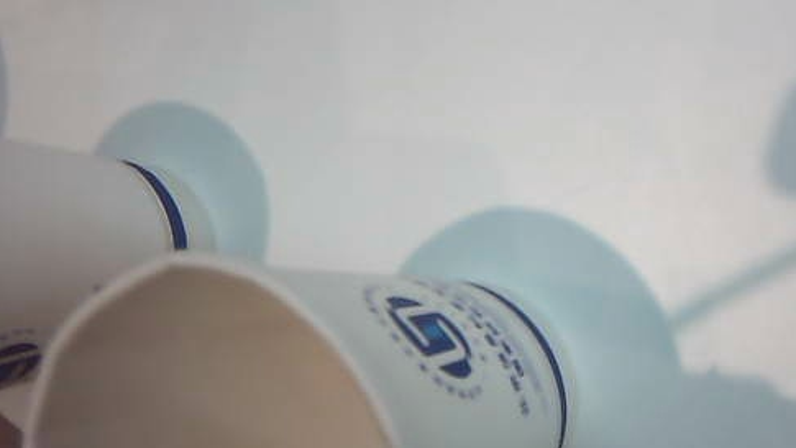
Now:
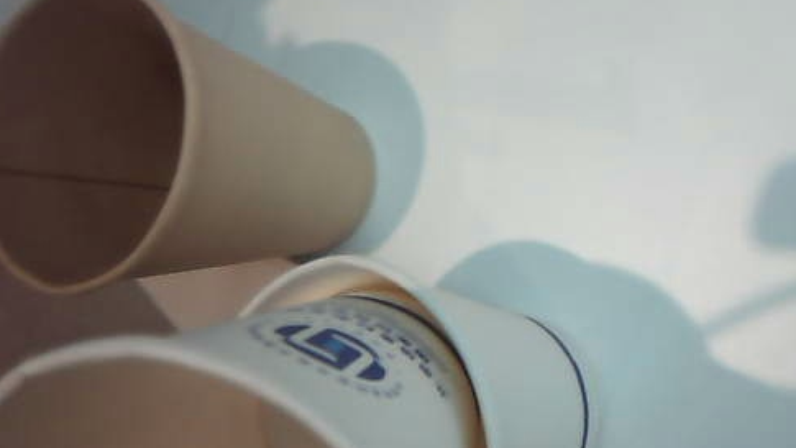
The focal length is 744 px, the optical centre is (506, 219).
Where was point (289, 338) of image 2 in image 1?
on the gripper
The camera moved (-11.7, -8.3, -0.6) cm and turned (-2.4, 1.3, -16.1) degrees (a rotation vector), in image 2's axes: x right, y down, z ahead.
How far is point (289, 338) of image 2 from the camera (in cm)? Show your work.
Match in image 1: it moves with the camera, so can't triangulate
Estimated depth ≈ 10.7 cm
